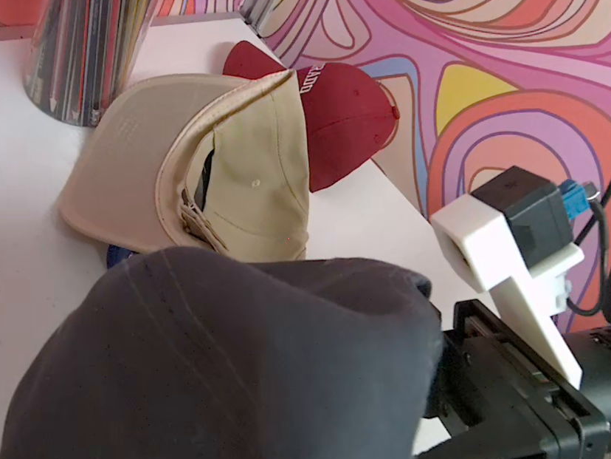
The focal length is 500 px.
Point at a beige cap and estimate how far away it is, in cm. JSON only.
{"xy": [130, 196], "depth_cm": 39.6}
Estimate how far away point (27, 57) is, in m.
0.479
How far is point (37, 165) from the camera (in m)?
0.413
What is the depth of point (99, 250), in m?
0.394
